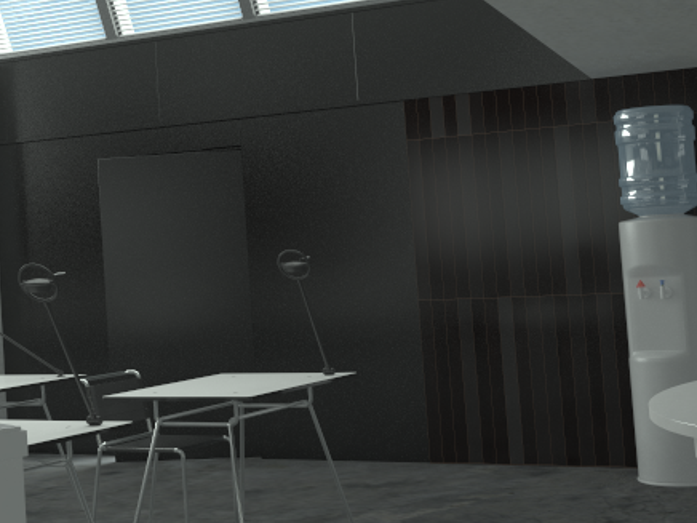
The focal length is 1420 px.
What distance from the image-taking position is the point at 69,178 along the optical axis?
884 centimetres

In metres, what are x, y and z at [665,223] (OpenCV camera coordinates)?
(1.48, -0.18, 6.65)

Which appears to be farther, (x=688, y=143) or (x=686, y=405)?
(x=688, y=143)

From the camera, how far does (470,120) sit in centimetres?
758

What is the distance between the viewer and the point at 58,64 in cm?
884

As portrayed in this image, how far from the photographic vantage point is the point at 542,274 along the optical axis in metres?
7.43

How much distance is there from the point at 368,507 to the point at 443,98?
7.60 feet

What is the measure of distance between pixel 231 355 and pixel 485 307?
1.65m

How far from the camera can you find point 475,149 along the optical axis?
24.9 feet

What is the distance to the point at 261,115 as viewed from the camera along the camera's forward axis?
26.8 feet

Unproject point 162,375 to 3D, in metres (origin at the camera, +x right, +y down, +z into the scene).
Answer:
(-1.10, 0.67, 8.42)

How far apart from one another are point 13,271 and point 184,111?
1.65 meters

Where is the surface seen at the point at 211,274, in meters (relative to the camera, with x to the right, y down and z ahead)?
(-0.81, 0.07, 8.37)

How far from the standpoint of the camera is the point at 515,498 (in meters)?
6.62

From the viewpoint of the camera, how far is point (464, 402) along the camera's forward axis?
7.67m

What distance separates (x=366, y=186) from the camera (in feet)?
25.9

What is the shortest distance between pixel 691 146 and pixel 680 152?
9 cm

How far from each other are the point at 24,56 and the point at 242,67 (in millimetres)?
1633

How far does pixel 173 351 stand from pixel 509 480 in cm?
231
